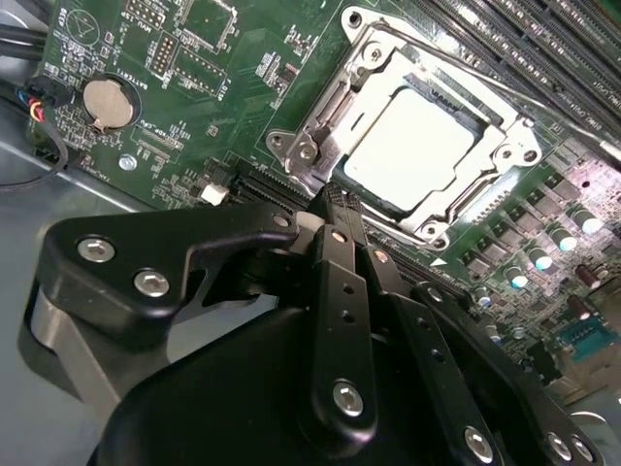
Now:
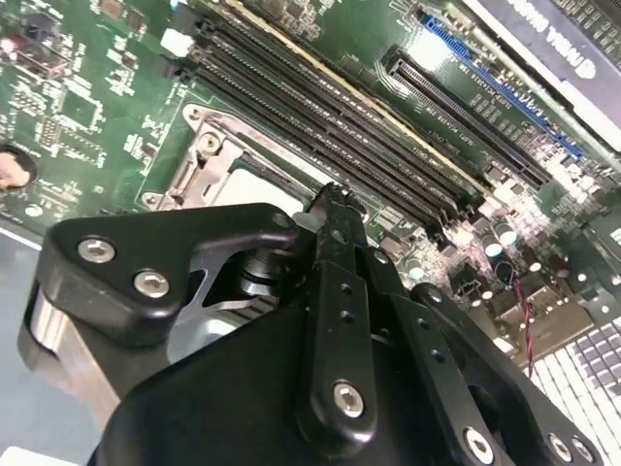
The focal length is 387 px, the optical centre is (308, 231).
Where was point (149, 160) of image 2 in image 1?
[285, 87]
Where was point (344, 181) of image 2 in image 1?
[521, 108]
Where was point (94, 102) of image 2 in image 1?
[228, 9]
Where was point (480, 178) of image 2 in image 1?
out of view
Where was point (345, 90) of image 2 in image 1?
out of view
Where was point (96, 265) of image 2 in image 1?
on the gripper
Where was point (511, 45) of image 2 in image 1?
out of view
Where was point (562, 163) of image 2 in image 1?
out of view
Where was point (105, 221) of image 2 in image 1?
on the gripper
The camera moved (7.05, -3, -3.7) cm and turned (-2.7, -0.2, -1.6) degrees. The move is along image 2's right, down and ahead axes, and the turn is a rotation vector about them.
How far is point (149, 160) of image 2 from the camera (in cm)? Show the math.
In image 1: (285, 87)
Lens distortion: small
With the camera's turn undone = (285, 87) rotated by (2.7, 0.2, 1.6) degrees = (290, 65)
Disparity in x = 290 - 149 = 141 px
Pixels from centre = 290 - 308 = -18 px
Depth = (focal length × move right - pixels from centre × move ahead) / disparity = (387 × 7.05 - (-18) × (-3.7)) / 141 = (2728.35 - 66.6) / 141 = 2661.75 / 141 = 18.9 cm
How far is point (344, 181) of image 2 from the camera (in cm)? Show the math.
In image 1: (521, 108)
Lens distortion: small
With the camera's turn undone = (521, 108) rotated by (2.7, 0.2, 1.6) degrees = (530, 94)
Disparity in x = 530 - 344 = 186 px
Pixels from centre = 530 - 308 = 222 px
Depth = (focal length × move right - pixels from centre × move ahead) / disparity = (387 × 7.05 - 222 × (-3.7)) / 186 = (2728.35 - (-821.4)) / 186 = 3549.75 / 186 = 19.1 cm
